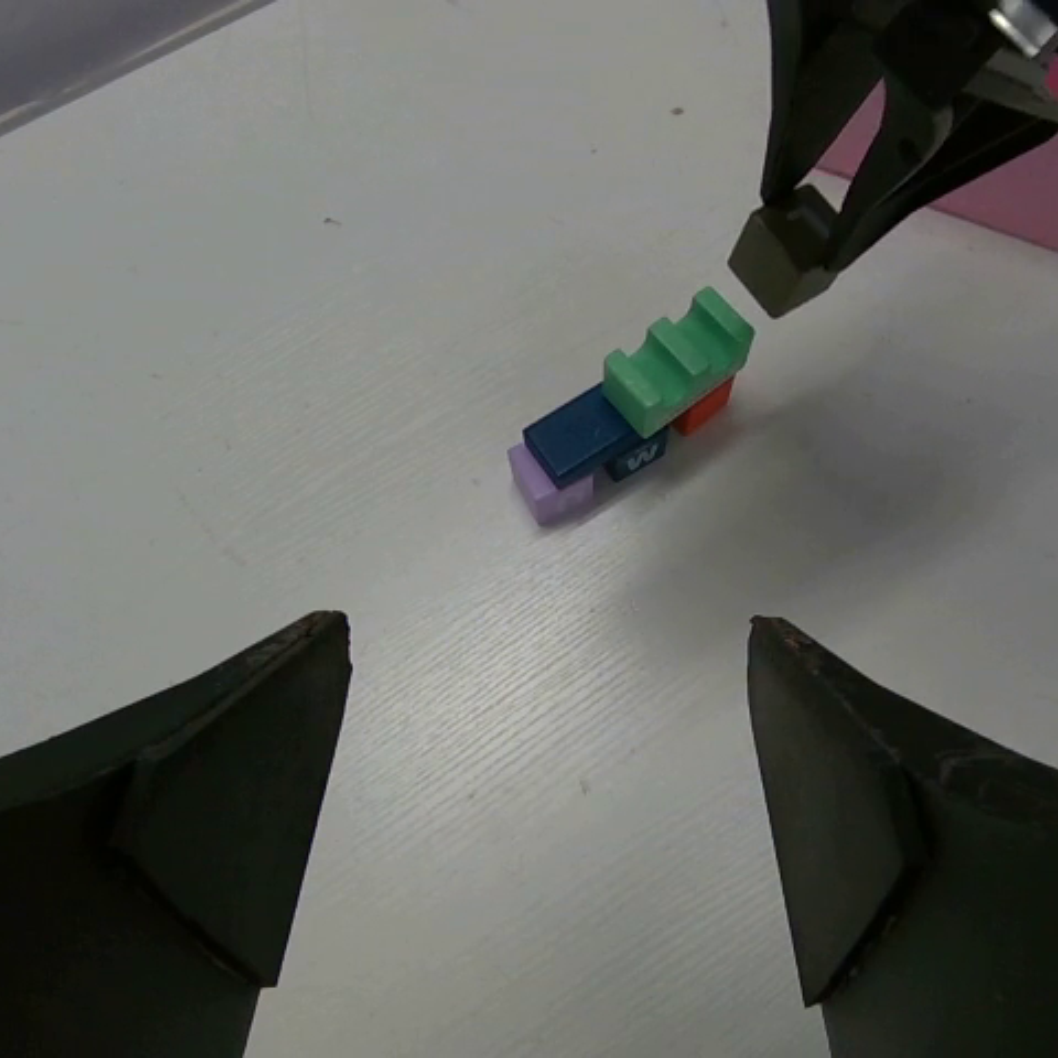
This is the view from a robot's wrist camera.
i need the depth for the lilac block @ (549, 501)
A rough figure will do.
39 cm

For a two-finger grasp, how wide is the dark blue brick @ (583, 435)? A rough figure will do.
4 cm

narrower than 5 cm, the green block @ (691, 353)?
Yep

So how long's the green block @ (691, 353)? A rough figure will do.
6 cm

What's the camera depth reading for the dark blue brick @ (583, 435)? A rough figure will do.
38 cm

